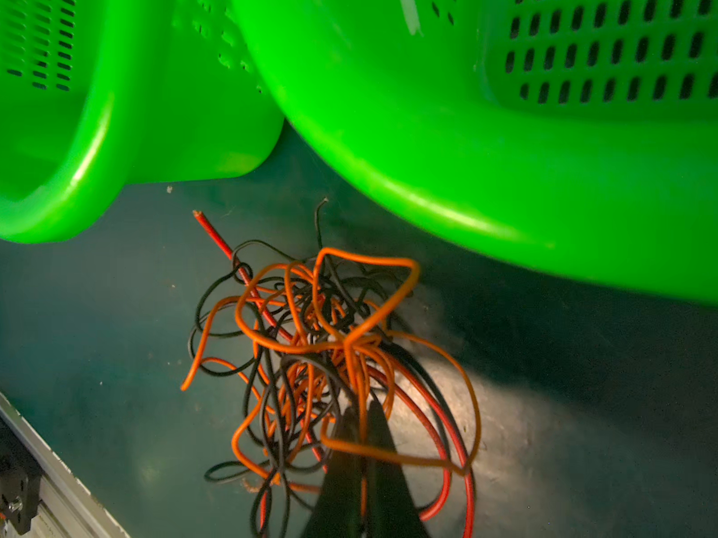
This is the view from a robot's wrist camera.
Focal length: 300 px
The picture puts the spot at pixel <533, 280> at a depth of 12.1 cm.
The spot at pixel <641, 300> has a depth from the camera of 10.8 cm.
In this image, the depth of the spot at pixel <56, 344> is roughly 28.7 cm.
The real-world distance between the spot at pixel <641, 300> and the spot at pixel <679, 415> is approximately 3.7 cm.
